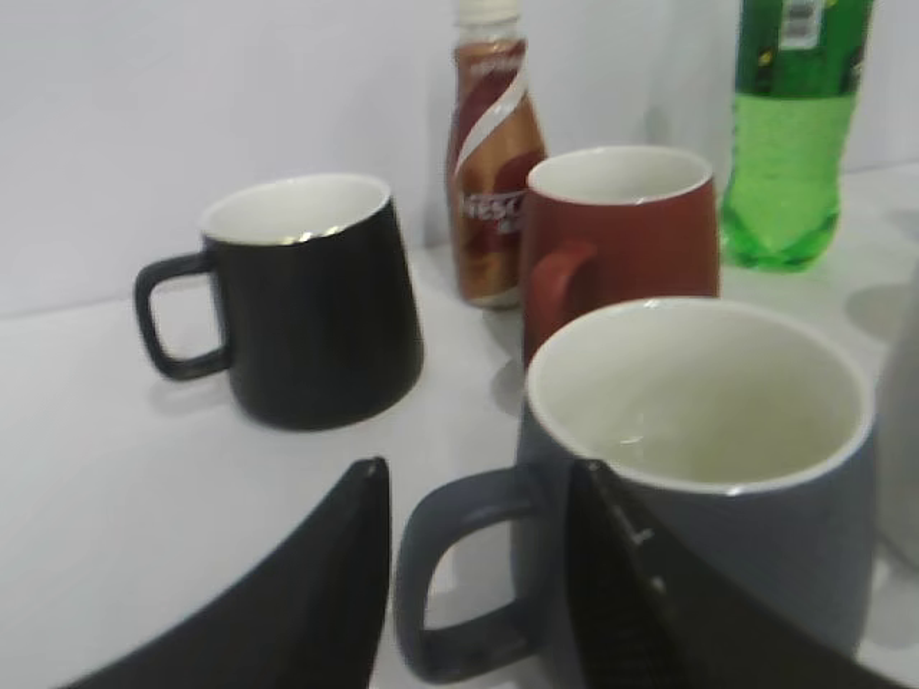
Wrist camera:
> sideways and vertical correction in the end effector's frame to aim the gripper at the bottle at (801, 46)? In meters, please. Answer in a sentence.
Move the gripper 0.156 metres to the right and 0.073 metres up.
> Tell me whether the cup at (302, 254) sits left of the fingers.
yes
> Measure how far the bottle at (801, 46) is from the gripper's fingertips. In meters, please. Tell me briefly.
About 0.309 metres.
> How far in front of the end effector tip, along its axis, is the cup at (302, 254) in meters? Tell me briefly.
Something like 0.158 metres.
